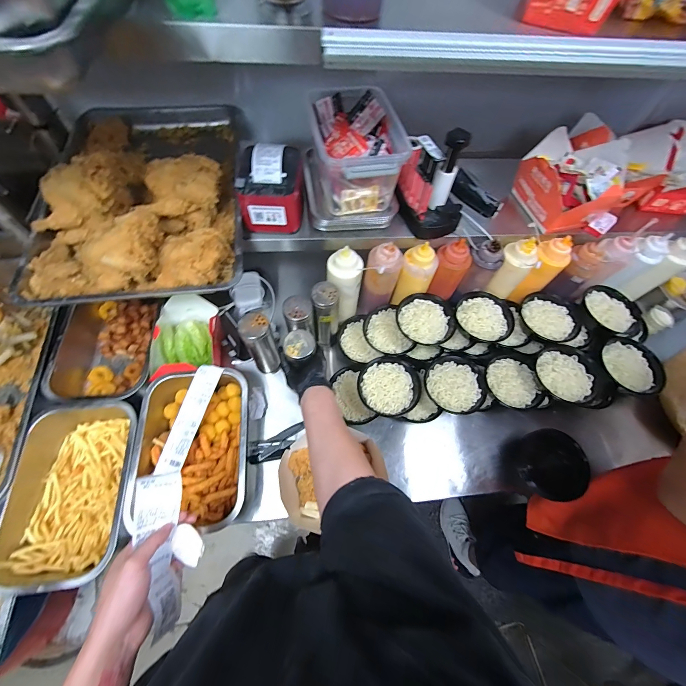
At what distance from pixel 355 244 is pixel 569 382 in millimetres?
562

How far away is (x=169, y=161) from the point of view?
1.927ft

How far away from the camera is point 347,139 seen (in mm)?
678

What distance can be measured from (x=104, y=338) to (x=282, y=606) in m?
0.77

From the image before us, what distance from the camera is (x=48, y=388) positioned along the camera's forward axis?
68.7cm

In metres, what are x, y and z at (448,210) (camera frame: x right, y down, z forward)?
(0.227, -0.286, 0.677)

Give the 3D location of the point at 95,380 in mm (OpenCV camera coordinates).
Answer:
(-606, 92, 770)

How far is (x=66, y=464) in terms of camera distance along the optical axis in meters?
0.67

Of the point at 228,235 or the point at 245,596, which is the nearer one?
the point at 245,596

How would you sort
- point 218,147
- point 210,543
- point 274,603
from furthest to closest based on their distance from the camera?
point 210,543
point 218,147
point 274,603

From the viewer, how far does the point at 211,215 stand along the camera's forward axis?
644 mm

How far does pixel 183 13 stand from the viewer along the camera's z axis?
1.251ft

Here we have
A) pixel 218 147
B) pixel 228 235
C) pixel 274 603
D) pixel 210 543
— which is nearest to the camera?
pixel 274 603

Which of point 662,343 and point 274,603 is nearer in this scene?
point 274,603

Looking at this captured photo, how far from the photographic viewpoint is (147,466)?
0.64m

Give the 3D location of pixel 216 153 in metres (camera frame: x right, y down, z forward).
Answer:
(-0.327, -0.488, 0.811)

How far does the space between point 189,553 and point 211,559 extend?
41.23 inches

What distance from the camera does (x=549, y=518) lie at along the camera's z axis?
2.422ft

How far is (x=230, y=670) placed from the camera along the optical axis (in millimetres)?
274

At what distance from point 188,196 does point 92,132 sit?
0.46 meters

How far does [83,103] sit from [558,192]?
113.1cm

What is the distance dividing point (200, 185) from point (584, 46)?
0.62m

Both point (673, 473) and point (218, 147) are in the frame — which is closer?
point (673, 473)
